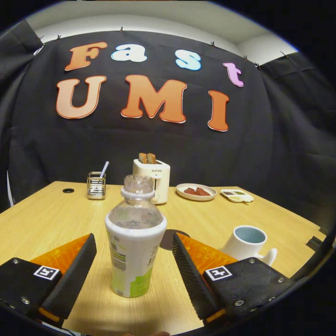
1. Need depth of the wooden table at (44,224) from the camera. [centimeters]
Approximately 27.0 cm
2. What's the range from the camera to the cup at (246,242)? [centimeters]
Approximately 17.5 cm
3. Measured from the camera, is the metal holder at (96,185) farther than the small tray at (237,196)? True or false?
False
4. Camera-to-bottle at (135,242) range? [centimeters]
Approximately 11.0 cm
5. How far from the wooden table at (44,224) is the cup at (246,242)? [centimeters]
Approximately 44.4 cm
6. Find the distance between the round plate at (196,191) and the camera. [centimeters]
Approximately 63.7 cm
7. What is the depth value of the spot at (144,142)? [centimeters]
Approximately 80.6 cm
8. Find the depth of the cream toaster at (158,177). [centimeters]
Approximately 51.5 cm
